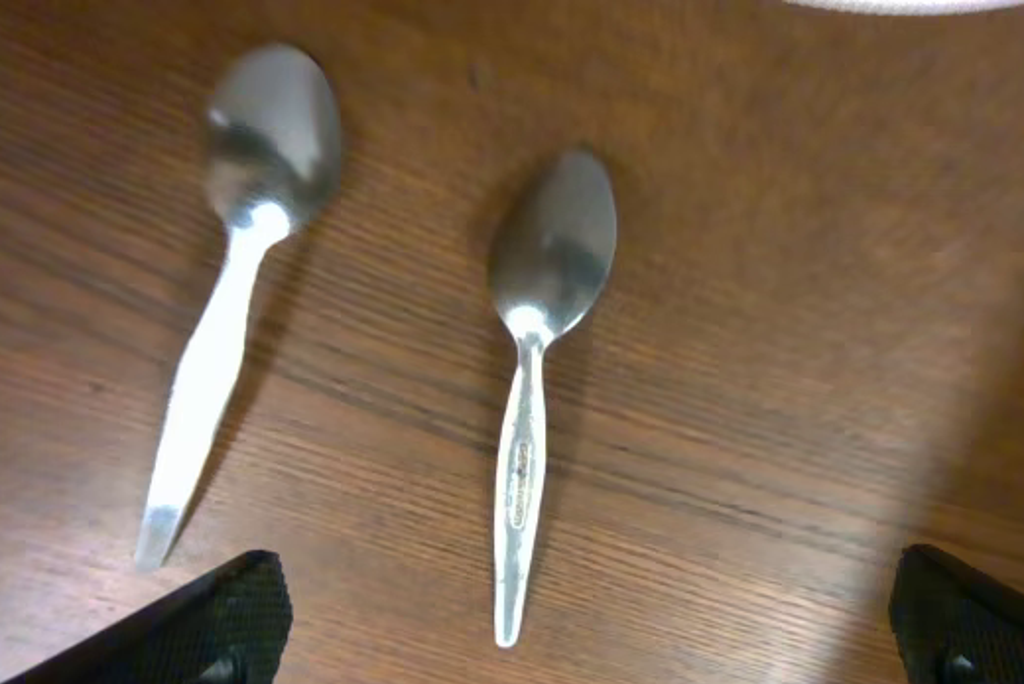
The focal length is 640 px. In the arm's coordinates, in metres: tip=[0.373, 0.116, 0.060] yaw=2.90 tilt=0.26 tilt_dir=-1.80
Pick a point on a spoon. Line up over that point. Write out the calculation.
Spoon: at (274, 150)
Where the gripper would land: (592, 435)
Gap right in the picture ~ -0.072 m
Gap up in the picture ~ 0.069 m
Picture right, in the arm's axes = (cos(yaw), sin(yaw)) = (cos(2.90), sin(2.90)) = (-0.971, 0.239)
Picture up, in the arm's axes = (-sin(yaw), cos(yaw)) = (-0.239, -0.971)
Move = gap right * picture right + gap up * picture up = -0.072 * (-0.971, 0.239) + 0.069 * (-0.239, -0.971) = (0.053, -0.084) m
Goal = tip + move = (0.373, 0.116) + (0.053, -0.084) = (0.426, 0.032) m
Length of the move = sqrt(0.053**2 + (-0.084)**2) = 0.099 m
Already lined up (within 0.02 m)? 0.099 >= 0.02, so no
